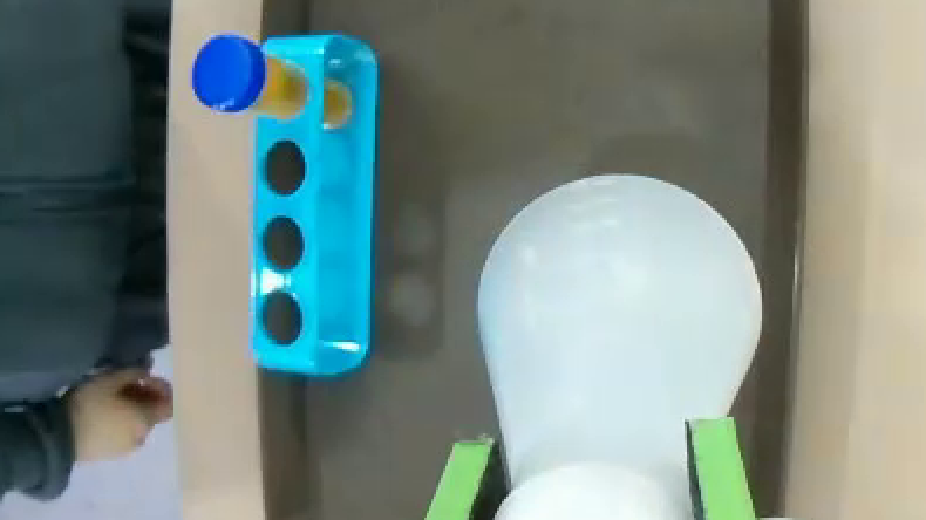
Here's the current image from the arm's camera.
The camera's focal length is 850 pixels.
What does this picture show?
A gripper with green jaws holds a rounded, translucent white object near a bright blue rack that has a blue-capped tube in it.
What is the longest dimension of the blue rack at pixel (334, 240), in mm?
172 mm
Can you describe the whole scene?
A bright blue rack with a row of round holes sits on a grey-brown surface with light tan edges, and a tube with a blue cap and orange-yellow contents stands in one end of it. Green gripper jaws come in from the bottom edge around a smooth, whitish rounded object. On the left, part of a person in dark clothing is visible, including a hand.
